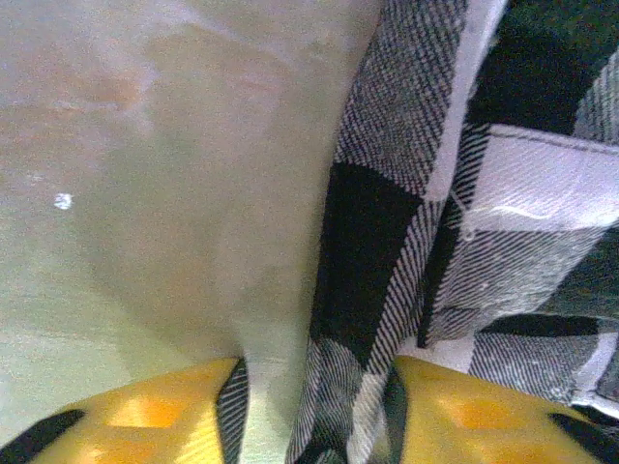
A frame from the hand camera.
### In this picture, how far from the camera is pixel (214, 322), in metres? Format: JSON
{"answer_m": 0.080}

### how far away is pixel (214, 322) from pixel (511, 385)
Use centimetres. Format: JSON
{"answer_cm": 7.9}

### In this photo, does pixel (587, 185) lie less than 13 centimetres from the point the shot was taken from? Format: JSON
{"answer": true}

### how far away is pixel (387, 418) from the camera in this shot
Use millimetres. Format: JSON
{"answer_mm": 87}

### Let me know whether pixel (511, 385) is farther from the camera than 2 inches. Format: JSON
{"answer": true}

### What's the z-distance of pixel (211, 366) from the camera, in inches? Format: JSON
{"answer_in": 3.2}

